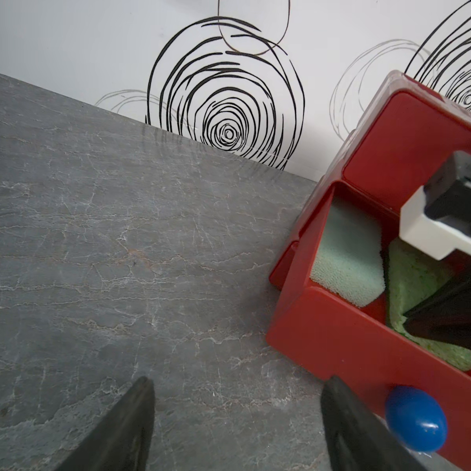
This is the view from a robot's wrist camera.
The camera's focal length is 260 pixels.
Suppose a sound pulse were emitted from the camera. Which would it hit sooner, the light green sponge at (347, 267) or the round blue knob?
The round blue knob.
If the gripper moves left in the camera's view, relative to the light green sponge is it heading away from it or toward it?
Away from it.
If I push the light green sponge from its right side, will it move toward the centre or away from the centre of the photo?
Toward the centre.
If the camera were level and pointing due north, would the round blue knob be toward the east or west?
East.
